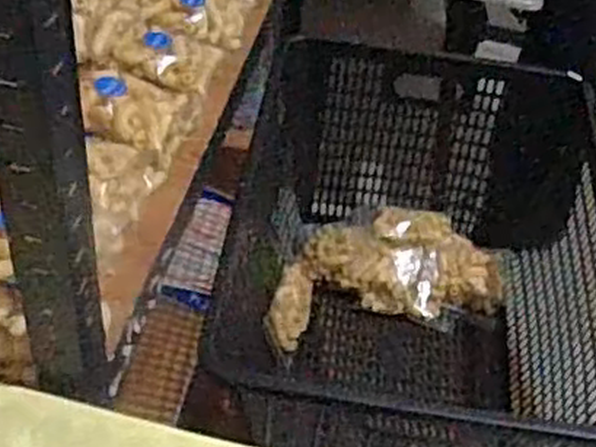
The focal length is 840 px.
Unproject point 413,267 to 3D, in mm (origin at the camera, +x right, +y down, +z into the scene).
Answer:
(156, 58, 1139)

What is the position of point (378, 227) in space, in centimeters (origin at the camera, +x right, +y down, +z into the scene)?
(11.3, 0.5, 118.2)

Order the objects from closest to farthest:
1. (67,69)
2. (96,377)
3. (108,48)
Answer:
(67,69) → (96,377) → (108,48)

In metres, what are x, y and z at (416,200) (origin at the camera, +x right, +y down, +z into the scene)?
(0.175, -0.036, 1.239)

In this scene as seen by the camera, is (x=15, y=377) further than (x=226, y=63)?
No

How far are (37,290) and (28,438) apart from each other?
111 mm

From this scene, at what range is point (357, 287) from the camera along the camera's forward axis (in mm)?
1140

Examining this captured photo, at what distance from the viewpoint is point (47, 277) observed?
0.53 meters

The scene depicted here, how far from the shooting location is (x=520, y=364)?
1125 millimetres

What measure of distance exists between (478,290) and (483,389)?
130mm

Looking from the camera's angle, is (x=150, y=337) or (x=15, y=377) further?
(x=150, y=337)

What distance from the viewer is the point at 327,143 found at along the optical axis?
1.24 meters

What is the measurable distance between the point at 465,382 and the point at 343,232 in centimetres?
25.9

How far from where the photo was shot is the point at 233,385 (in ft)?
3.44

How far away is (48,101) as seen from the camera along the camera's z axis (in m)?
0.45

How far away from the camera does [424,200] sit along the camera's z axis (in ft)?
4.06

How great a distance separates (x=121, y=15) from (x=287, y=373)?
509 millimetres

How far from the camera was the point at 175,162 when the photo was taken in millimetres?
806

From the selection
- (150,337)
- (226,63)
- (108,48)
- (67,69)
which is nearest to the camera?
(67,69)

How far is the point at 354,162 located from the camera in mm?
1241

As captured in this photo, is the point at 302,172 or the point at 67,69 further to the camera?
the point at 302,172

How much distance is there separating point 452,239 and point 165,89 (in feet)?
1.74

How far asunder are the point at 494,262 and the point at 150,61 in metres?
0.58
